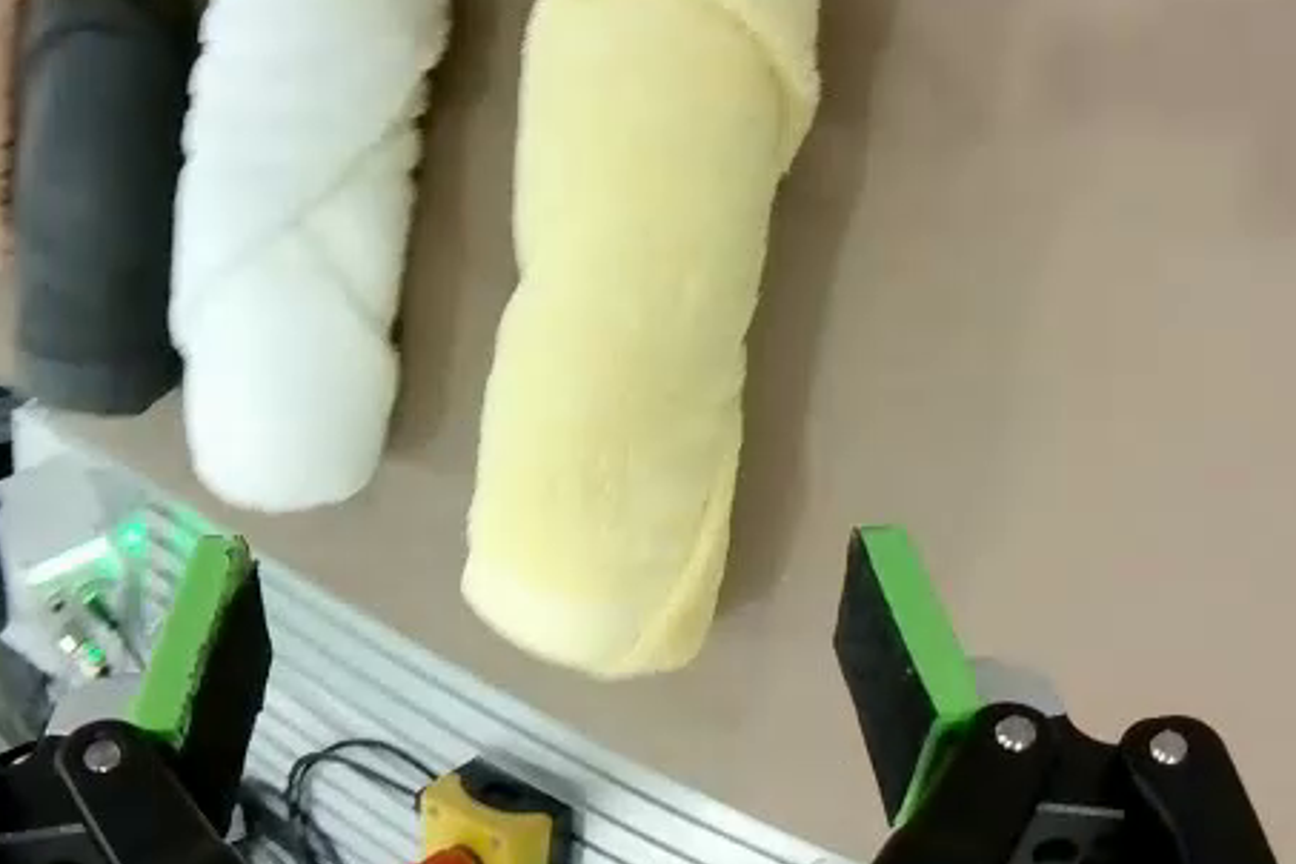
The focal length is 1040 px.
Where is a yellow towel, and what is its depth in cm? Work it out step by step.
Position in the image: (636, 298)
Edge pixels: (517, 283), (756, 311)
Size in the image = √((756 - 517)² + (311 - 283)²) = 241 px
Actual size ≈ 6.6 cm
Distance from the camera = focal length × actual size / size in the image = 1040 × 6.6 / 241 = 28.5 cm
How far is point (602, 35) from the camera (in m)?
0.260
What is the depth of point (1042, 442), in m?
0.273
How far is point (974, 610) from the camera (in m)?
0.289
